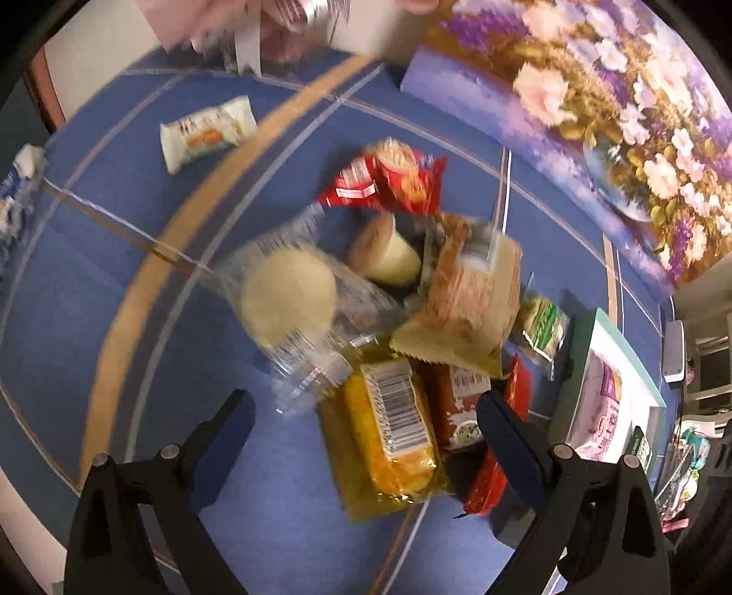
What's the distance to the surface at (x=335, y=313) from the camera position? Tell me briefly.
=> The surface at (x=335, y=313) lies at roughly 5.7 inches from the camera.
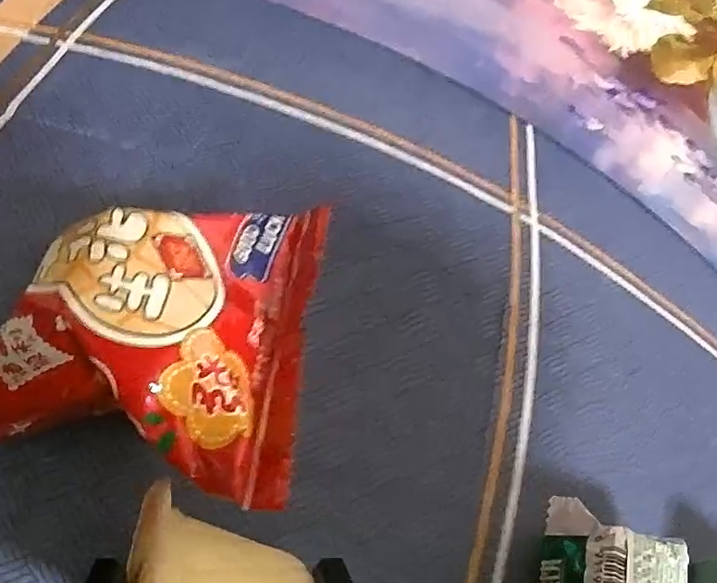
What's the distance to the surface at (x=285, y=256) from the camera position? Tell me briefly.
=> The surface at (x=285, y=256) lies at roughly 5.0 inches from the camera.
